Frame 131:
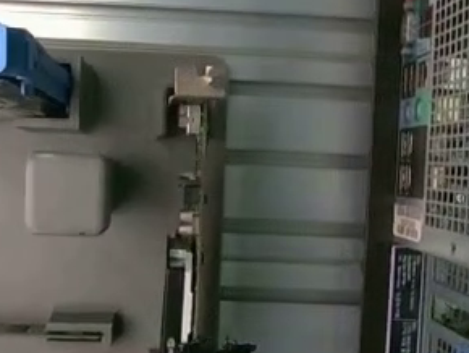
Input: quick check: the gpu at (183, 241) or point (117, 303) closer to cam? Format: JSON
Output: {"answer": "gpu at (183, 241)"}
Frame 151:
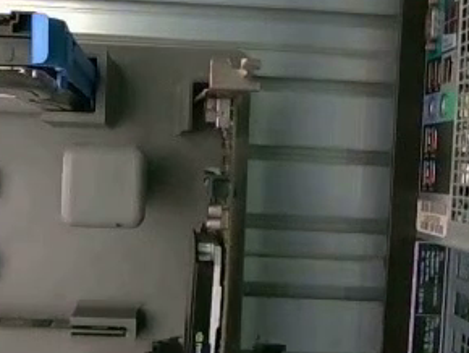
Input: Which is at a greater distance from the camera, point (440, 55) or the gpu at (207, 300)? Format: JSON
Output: {"answer": "point (440, 55)"}
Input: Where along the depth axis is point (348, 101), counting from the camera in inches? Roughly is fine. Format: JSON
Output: {"answer_in": 15}
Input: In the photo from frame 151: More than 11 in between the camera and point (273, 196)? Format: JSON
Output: {"answer": true}
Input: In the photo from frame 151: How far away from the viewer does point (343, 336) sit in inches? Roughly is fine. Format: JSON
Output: {"answer_in": 15}
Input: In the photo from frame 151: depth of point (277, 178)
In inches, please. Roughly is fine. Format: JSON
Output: {"answer_in": 15}
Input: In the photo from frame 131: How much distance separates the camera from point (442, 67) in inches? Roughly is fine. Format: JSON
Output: {"answer_in": 12}
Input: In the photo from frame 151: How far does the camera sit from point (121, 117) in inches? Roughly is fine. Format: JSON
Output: {"answer_in": 14}
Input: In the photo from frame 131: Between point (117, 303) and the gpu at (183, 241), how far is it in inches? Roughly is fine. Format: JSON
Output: {"answer_in": 3}
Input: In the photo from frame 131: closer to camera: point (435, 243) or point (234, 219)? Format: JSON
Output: {"answer": "point (435, 243)"}
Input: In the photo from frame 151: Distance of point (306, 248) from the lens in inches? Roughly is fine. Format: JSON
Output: {"answer_in": 15}
